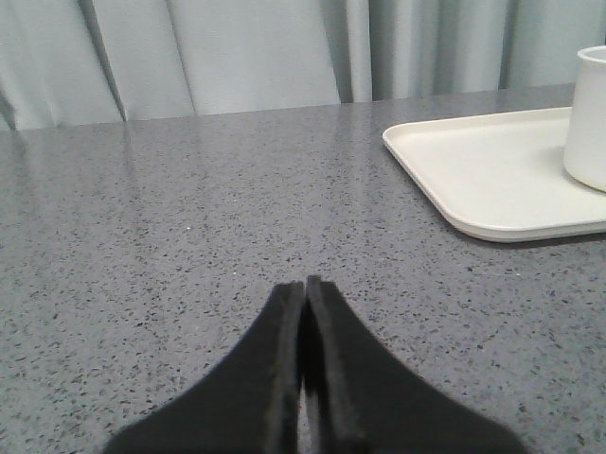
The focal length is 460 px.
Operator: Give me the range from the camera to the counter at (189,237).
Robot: The distance from the camera to the counter at (189,237) is 308 millimeters.
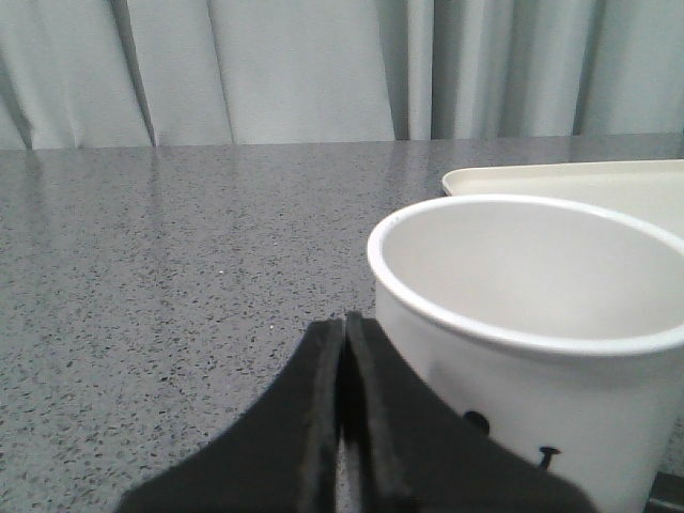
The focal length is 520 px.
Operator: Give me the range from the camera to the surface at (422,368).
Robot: The distance from the camera to the surface at (422,368) is 132 millimeters.
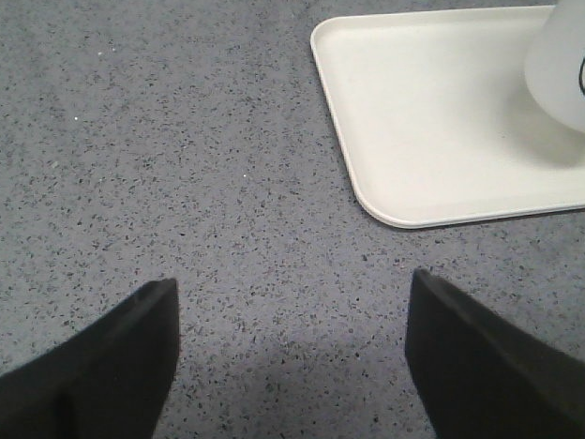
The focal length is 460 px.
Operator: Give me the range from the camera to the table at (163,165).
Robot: The distance from the camera to the table at (163,165) is 319 millimeters.
